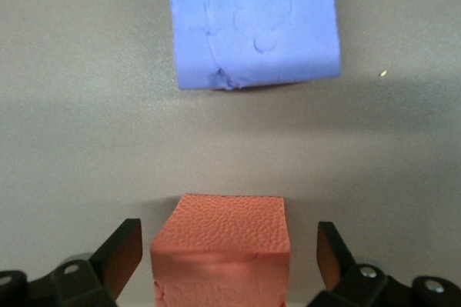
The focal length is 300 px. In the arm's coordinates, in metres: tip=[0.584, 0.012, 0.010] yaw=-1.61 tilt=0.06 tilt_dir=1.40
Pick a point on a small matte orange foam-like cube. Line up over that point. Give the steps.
Small matte orange foam-like cube: at (222, 249)
Going straight down, the gripper lands at: (229, 238)
Error right in the image ≈ 0.002 m
Error up in the image ≈ 0.015 m, ignoring height (the point only appears below the landing spot because of the viewpoint)
Image right, in the arm's axes = (cos(yaw), sin(yaw)) = (cos(-1.61), sin(-1.61)) = (-0.039, -0.999)
Image up, in the arm's axes = (-sin(yaw), cos(yaw)) = (0.999, -0.039)
Move = error right · image right + error up · image up = 0.002 · (-0.039, -0.999) + 0.015 · (0.999, -0.039) = (0.015, -0.003) m
New position = tip + move = (0.584, 0.012) + (0.015, -0.003) = (0.599, 0.009) m
Distance to move = √(0.015² + (-0.003)²) = 0.015 m
Already lined up (within 0.02 m)? 0.015 < 0.02, so yes
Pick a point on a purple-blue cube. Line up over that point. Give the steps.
Purple-blue cube: at (254, 11)
Going straight down, the gripper lands at: (229, 238)
Error right in the image ≈ 0.018 m
Error up in the image ≈ 0.108 m
Image right, in the arm's axes = (cos(yaw), sin(yaw)) = (cos(-1.61), sin(-1.61)) = (-0.039, -0.999)
Image up, in the arm's axes = (-sin(yaw), cos(yaw)) = (0.999, -0.039)
Move = error right · image right + error up · image up = 0.018 · (-0.039, -0.999) + 0.108 · (0.999, -0.039) = (0.107, -0.022) m
New position = tip + move = (0.584, 0.012) + (0.107, -0.022) = (0.691, -0.010) m
Distance to move = √(0.107² + (-0.022)²) = 0.109 m
Already lined up (within 0.02 m)? 0.109 ≥ 0.02, so no
